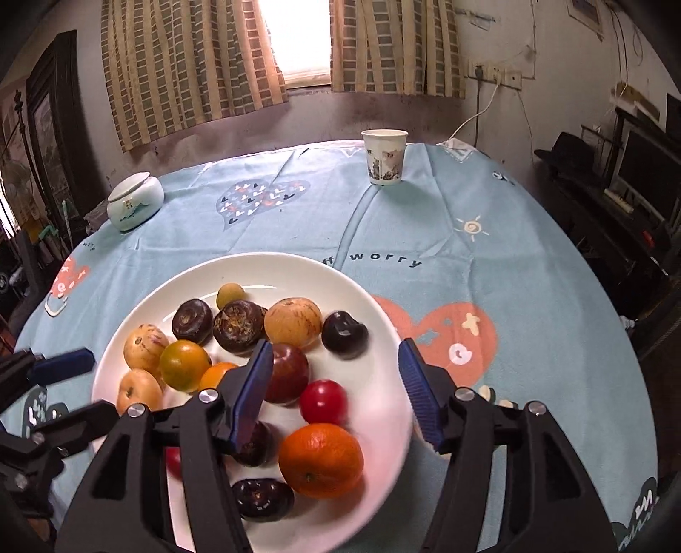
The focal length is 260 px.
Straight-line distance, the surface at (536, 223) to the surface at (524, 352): 19 cm.
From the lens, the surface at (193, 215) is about 39 cm away.
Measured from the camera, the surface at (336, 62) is 64 cm away.
